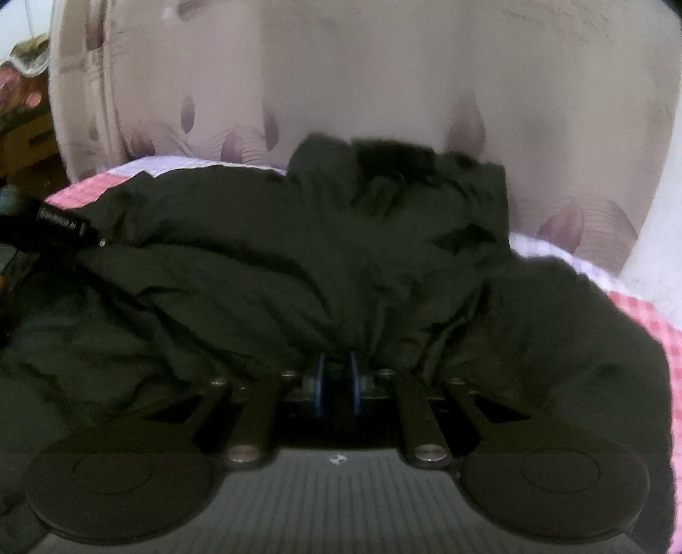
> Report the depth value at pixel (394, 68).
Along the camera's viewing axis, pixel (394, 68) is 27.7 centimeters out.
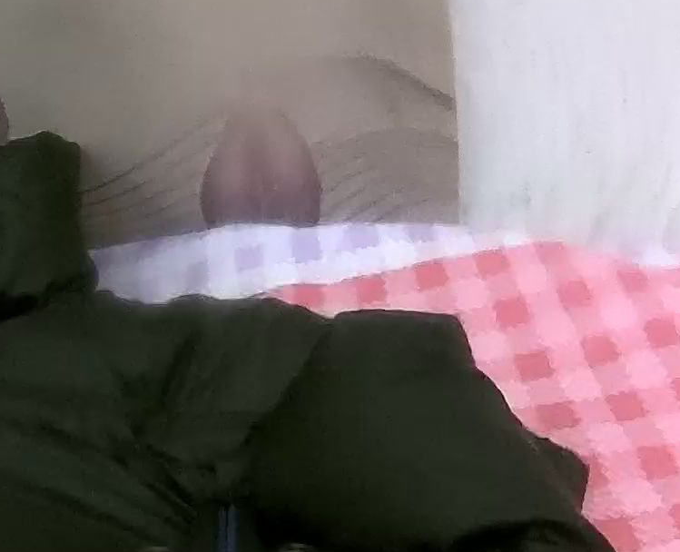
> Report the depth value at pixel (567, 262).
Along the camera's viewing axis, pixel (567, 262) is 29.6 centimeters out.
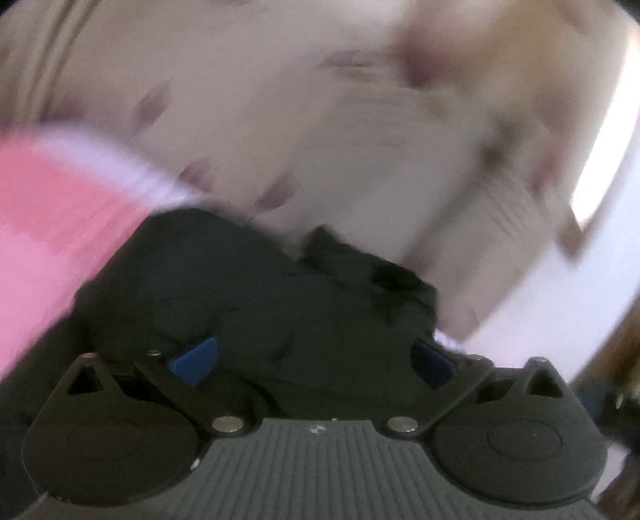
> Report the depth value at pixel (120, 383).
Along the camera's viewing axis, pixel (120, 383) is 7.4 centimeters out.
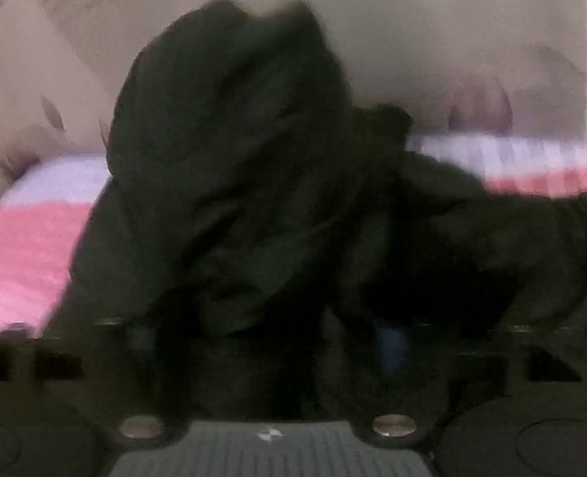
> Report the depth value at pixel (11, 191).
Along the camera's viewing axis, pixel (11, 191) is 71.4 centimeters out.
